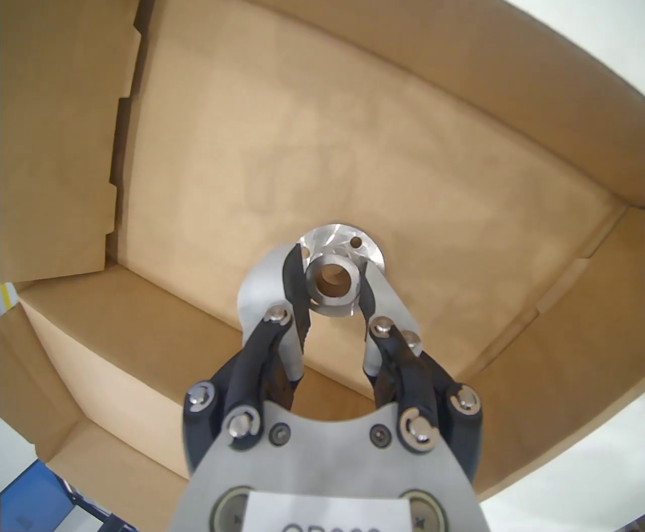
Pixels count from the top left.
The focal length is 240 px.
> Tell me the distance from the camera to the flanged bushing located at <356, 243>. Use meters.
0.147
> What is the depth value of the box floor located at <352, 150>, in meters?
0.133
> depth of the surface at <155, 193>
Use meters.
0.166
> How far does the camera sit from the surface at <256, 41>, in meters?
0.120
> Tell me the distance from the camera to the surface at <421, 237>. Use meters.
0.144
